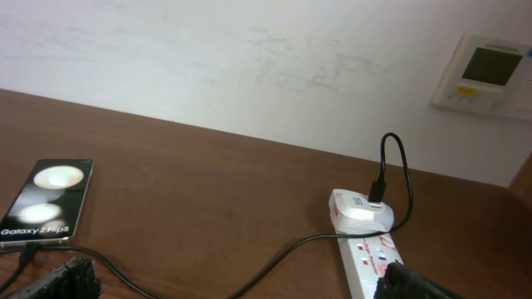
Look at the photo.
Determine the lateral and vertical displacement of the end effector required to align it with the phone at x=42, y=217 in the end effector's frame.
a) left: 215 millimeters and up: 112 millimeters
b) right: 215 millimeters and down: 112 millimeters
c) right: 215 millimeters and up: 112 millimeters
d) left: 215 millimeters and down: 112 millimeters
d
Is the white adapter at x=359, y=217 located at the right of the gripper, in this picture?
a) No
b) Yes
b
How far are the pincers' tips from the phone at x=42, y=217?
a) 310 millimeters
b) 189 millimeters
a
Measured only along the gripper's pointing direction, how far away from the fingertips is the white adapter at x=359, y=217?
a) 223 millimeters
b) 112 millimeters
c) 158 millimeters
a
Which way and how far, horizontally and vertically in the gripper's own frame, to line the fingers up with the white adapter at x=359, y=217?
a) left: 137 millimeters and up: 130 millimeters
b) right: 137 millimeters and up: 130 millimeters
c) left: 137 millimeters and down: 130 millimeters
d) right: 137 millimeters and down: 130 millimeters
d
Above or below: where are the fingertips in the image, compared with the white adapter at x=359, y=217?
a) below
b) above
a
